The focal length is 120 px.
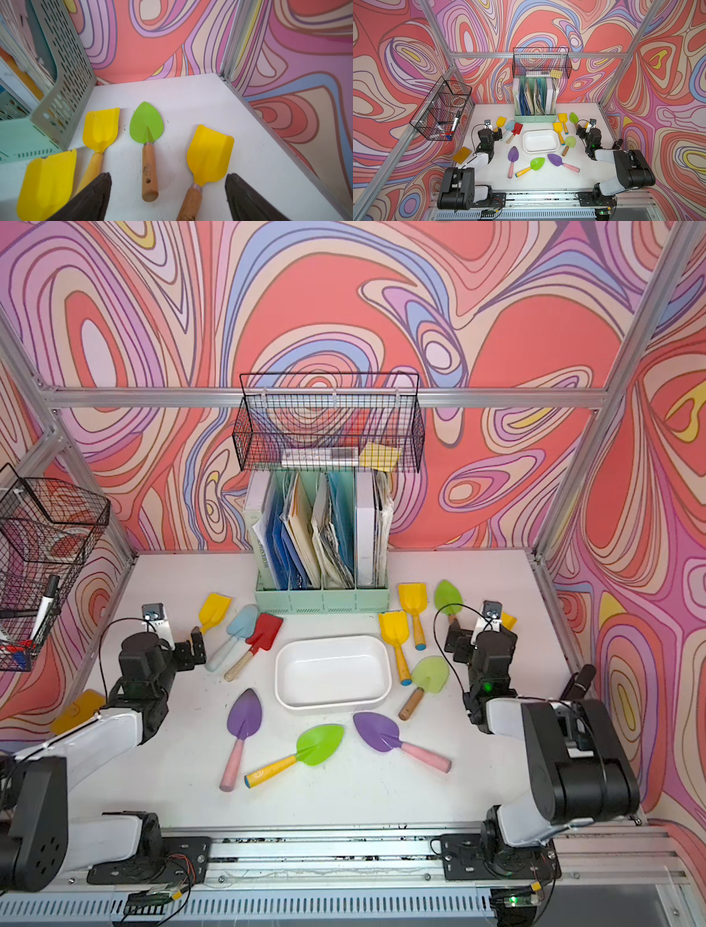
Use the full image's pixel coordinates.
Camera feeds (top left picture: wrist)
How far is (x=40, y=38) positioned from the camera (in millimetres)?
216

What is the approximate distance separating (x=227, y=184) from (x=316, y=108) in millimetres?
268

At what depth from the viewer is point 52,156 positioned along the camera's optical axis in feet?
0.683

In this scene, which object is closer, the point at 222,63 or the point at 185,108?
the point at 185,108

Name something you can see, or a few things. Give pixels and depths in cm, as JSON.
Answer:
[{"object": "green wooden-handled shovel", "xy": [146, 124], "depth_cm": 27.8}]

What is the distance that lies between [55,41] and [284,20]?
0.473 meters

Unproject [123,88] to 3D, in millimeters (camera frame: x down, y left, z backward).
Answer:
(-62, 145, -383)

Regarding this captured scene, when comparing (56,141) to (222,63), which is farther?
(222,63)

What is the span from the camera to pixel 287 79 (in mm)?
268

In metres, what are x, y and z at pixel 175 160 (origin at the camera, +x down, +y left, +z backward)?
(0.085, -0.010, -0.224)

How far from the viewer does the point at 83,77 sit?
1.117 feet

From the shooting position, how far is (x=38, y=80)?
223 millimetres

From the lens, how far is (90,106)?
0.322 metres

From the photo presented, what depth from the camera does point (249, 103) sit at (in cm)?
38.0

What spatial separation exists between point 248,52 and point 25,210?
21.75 inches

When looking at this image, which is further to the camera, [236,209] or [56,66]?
[56,66]

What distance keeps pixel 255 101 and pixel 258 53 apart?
12.1 cm

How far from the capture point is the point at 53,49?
0.782ft
